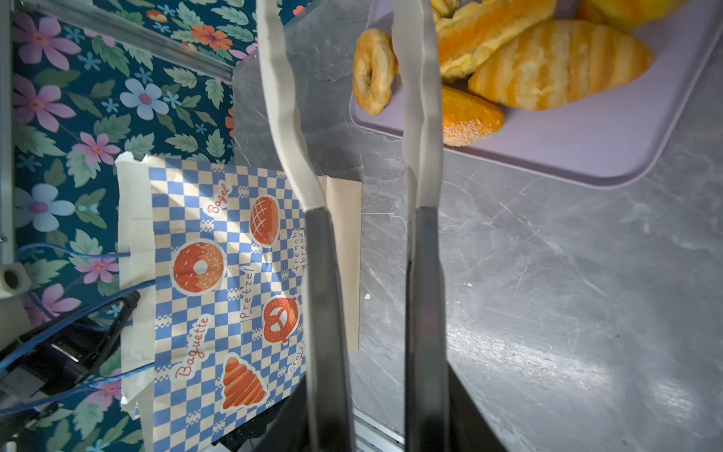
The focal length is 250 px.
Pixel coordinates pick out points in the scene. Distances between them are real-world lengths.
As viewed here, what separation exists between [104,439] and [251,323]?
652 mm

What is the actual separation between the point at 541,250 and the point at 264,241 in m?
0.309

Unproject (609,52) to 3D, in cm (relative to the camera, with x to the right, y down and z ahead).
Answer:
(18.8, -12.7, 20.6)

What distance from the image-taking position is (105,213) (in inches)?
22.87

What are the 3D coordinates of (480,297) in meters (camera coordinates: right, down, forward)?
(0.127, 0.092, 0.319)

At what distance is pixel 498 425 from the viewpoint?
1.011 ft

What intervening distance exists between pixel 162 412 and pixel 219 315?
0.084 m

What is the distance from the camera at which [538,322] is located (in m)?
0.281

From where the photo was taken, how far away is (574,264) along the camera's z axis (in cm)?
26.1

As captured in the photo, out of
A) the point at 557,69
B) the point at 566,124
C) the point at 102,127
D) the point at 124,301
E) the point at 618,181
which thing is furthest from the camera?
the point at 102,127

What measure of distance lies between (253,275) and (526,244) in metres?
0.313

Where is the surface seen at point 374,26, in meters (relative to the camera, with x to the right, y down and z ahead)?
(-0.008, -0.290, 0.409)

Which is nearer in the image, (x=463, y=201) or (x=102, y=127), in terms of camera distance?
(x=463, y=201)

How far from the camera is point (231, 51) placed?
2.251 ft

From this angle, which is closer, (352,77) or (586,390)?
(586,390)

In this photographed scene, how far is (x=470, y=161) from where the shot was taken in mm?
323

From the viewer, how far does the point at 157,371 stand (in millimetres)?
234

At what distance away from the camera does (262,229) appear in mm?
291

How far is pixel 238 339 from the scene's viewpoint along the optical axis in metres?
0.276

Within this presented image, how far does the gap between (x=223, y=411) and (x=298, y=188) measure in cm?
30.9

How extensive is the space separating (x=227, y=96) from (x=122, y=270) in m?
0.659

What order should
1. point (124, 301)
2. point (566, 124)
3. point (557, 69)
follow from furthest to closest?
point (124, 301) → point (566, 124) → point (557, 69)

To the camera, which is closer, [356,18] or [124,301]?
[124,301]
